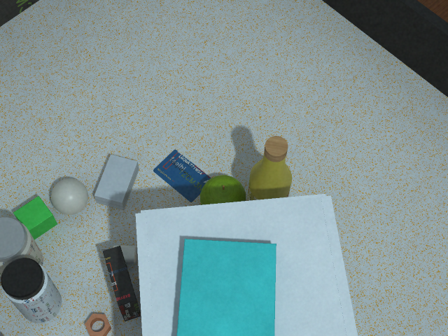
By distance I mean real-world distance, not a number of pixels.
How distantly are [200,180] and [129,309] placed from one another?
0.252 metres

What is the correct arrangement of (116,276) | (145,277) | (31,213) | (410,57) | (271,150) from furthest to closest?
(410,57) → (31,213) → (116,276) → (271,150) → (145,277)

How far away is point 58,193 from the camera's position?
1085mm

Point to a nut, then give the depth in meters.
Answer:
(93,320), 1.042 meters

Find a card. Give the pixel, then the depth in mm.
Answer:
(182,175), 1162 mm

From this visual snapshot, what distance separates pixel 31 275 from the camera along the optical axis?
0.947 m

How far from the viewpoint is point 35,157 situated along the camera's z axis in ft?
3.845

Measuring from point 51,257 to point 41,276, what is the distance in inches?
5.92

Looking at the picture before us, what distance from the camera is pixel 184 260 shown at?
799mm

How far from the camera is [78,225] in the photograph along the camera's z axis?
1.120 metres

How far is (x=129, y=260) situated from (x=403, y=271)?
16.53 inches

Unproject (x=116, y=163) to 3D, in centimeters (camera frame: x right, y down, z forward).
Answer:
(-17.1, -0.7, 113.8)

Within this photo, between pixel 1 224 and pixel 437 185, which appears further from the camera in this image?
pixel 437 185

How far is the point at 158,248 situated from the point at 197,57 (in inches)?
20.54

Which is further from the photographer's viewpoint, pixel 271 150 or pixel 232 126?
pixel 232 126

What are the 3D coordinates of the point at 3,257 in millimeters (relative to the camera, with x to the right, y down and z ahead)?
(-301, 122, 978)

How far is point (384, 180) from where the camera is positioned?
1.165 metres

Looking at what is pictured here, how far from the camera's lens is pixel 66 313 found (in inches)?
41.61

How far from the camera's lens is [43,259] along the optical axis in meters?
1.094
